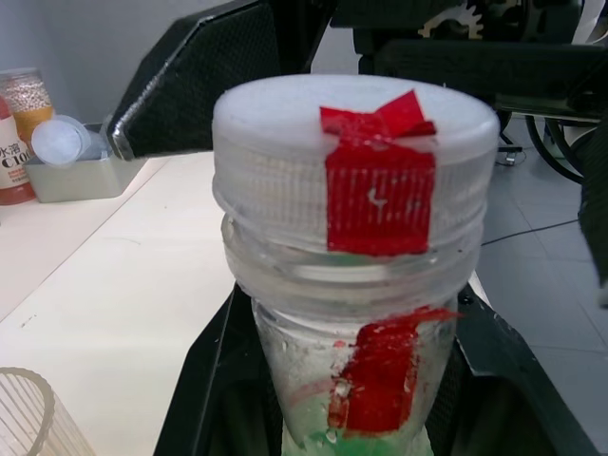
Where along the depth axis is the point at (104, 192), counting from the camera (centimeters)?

~48.5 cm.

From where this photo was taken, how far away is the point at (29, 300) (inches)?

~12.9 in.

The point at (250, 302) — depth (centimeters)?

~6.8 cm.

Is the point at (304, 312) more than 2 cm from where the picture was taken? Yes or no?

Yes.

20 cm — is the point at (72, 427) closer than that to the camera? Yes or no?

Yes.

